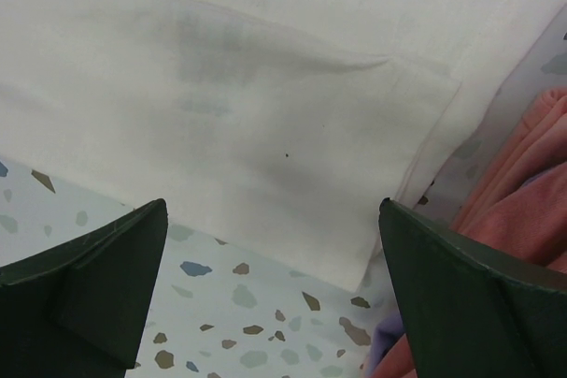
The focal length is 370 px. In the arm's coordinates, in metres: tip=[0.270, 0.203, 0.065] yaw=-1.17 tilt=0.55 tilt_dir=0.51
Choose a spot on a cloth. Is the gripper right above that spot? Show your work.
Cloth: at (273, 136)
Spot straight below the gripper: (280, 164)
Offset right in the picture ≈ -0.004 m
Offset up in the picture ≈ 0.017 m
Picture right, in the arm's axes = (cos(yaw), sin(yaw)) = (cos(-1.17), sin(-1.17)) = (0.390, -0.921)
Picture up, in the arm's axes = (-sin(yaw), cos(yaw)) = (0.921, 0.390)
Move = offset right × picture right + offset up × picture up = -0.004 × (0.390, -0.921) + 0.017 × (0.921, 0.390) = (0.014, 0.010) m
Target = tip + move = (0.270, 0.203) + (0.014, 0.010) = (0.284, 0.213) m
Distance to move = √(0.014² + 0.010²) = 0.017 m
Lined up (within 0.02 m)? 0.017 < 0.02, so yes
